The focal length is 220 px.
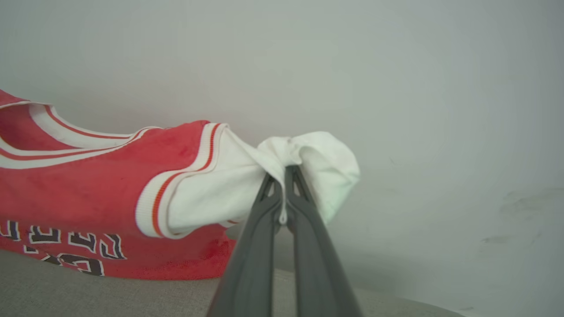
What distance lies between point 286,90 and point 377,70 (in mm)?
105

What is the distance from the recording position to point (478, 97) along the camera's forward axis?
0.239 metres

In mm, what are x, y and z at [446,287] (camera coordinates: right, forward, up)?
(372, 459, -296)

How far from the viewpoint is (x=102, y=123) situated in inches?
12.84

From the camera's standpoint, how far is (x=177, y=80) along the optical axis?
272 mm

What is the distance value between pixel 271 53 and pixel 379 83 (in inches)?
5.05

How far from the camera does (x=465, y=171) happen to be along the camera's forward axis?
0.294 m

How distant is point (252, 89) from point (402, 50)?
0.173 meters

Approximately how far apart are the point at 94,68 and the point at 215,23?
0.604ft

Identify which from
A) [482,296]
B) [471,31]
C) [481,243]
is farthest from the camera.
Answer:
[482,296]

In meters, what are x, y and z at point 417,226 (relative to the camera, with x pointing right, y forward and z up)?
(0.237, 0.365, -0.123)

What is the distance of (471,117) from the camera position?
252 millimetres

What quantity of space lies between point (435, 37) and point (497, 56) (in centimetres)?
7.3

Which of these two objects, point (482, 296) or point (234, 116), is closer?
point (234, 116)

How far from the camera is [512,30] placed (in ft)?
0.655

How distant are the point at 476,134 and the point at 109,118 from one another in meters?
0.512

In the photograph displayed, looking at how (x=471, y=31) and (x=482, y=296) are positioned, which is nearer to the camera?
(x=471, y=31)

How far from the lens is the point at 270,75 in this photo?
25.6cm

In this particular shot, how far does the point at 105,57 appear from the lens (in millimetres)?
266

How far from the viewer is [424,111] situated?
0.842 ft

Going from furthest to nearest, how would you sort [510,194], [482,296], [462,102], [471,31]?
[482,296], [510,194], [462,102], [471,31]

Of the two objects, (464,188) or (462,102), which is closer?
(462,102)

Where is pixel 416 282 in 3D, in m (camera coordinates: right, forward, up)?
(0.301, 0.459, -0.281)
